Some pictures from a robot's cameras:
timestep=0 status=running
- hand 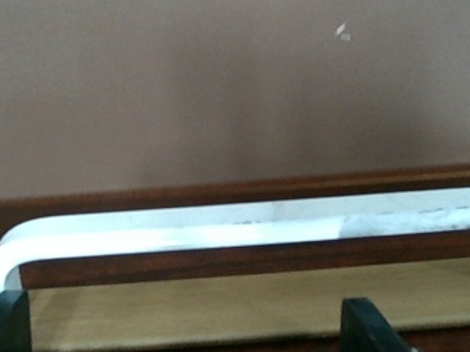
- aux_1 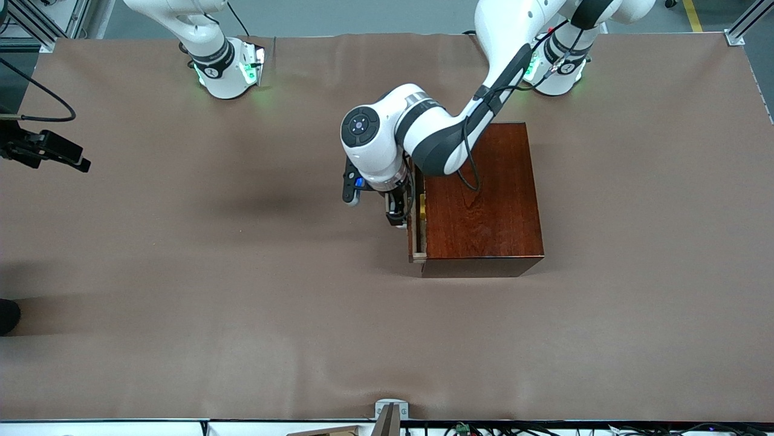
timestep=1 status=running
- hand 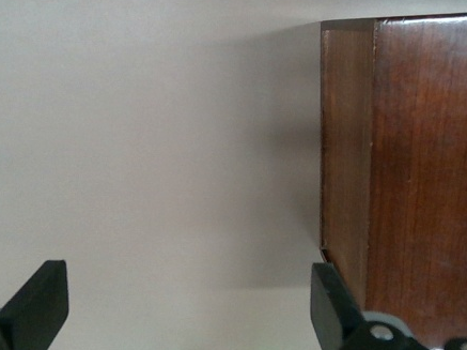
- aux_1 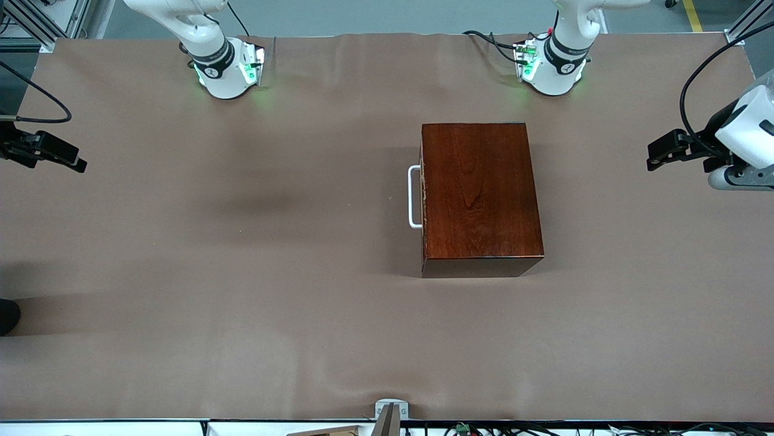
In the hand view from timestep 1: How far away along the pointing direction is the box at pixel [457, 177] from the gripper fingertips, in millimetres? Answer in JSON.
{"value_mm": 226}

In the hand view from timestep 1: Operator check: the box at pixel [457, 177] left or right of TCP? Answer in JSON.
{"value": "right"}

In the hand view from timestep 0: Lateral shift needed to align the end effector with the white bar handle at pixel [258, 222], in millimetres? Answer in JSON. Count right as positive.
{"right_mm": 20}

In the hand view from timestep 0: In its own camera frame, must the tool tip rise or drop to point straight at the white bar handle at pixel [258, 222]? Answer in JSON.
{"value": "up"}

